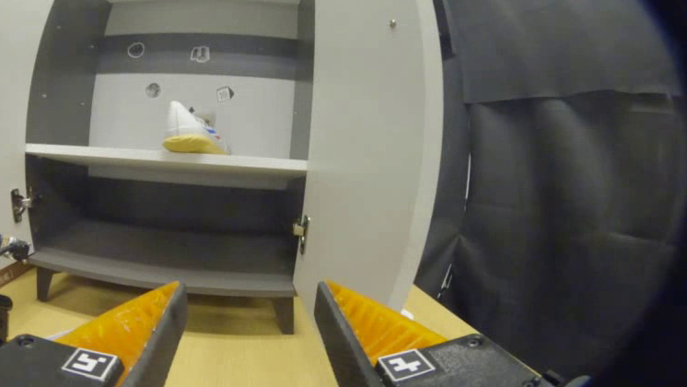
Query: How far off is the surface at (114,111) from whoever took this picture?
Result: Approximately 502 mm
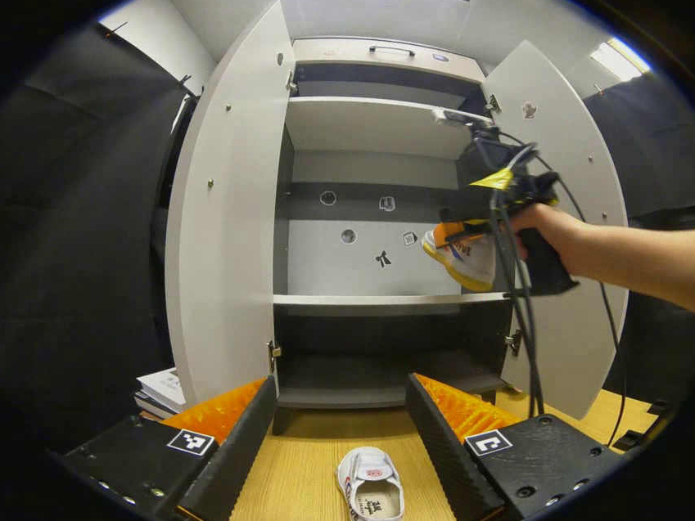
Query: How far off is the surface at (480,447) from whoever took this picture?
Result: Approximately 58 mm
